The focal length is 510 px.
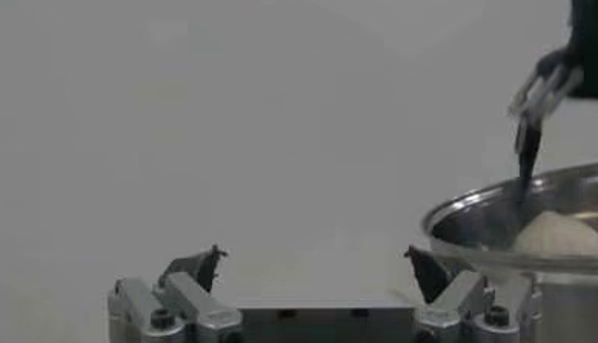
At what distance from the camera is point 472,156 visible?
2.275 ft

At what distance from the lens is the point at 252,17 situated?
640mm

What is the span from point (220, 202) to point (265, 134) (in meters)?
0.11

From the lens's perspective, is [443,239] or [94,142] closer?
[443,239]

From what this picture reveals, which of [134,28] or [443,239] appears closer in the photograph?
[443,239]

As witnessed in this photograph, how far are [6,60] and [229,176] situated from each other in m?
0.32

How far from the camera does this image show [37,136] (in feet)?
2.10

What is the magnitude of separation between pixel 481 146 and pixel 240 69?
1.121 ft

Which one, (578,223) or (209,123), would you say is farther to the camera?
(209,123)

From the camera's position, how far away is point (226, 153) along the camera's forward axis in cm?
66.5

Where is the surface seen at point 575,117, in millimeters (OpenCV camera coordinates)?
(381, -75, 698)

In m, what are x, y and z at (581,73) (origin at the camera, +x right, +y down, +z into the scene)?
(0.221, -0.077, 0.395)

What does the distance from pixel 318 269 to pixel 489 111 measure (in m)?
0.32

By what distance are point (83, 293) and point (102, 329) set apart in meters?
0.06

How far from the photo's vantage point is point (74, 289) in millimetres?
678

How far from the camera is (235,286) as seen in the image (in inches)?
27.47

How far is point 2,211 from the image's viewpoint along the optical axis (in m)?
0.65

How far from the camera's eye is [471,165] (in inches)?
27.39

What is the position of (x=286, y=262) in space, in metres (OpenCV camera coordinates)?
(-0.017, 0.122, 0.697)

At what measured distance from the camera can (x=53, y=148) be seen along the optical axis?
64.4 cm

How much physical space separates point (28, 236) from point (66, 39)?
262mm
